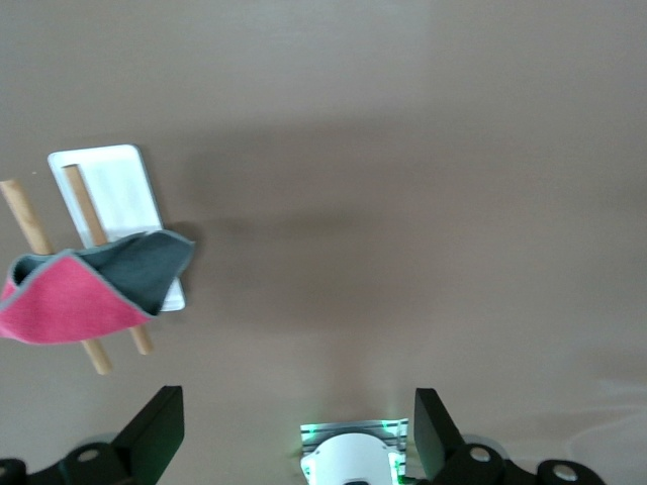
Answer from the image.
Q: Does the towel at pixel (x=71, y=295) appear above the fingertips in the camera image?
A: Yes.
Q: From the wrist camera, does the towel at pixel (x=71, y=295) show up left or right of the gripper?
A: Left.
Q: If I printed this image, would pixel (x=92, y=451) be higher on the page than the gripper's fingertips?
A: No.
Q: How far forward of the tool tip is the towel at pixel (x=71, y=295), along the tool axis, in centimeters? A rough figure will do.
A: 23 centimeters.
